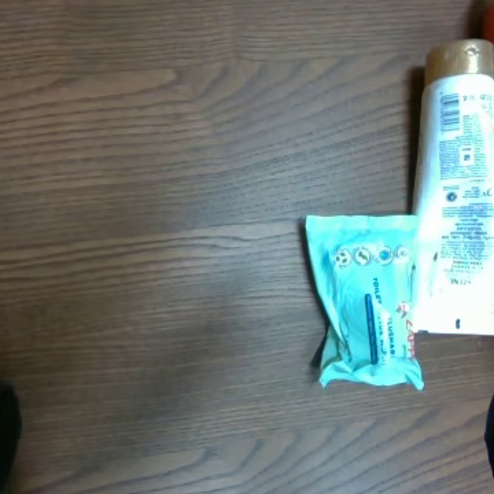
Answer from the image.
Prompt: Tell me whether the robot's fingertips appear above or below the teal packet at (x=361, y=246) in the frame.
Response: below

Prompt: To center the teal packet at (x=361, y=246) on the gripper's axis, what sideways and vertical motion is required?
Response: right 3.3 inches, then down 2.7 inches

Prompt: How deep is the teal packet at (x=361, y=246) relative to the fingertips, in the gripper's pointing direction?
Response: 8.7 inches

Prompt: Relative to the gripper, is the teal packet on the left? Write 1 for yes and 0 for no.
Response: 0

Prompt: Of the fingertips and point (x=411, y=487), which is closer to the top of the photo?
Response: the fingertips

